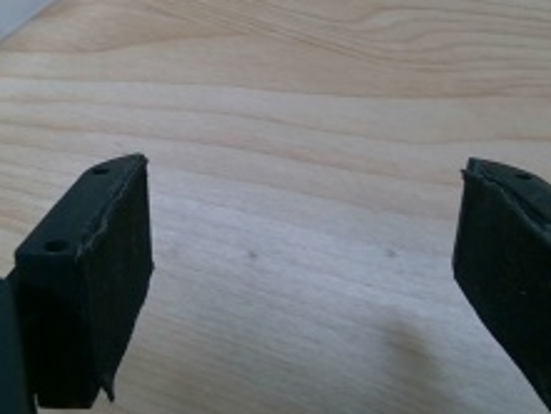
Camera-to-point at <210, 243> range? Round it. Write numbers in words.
thirteen centimetres

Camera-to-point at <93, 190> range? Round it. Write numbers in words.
eight centimetres

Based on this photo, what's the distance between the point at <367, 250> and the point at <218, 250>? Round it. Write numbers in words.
four centimetres

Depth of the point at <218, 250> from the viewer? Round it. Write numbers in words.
thirteen centimetres

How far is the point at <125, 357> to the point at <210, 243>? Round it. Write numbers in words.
three centimetres

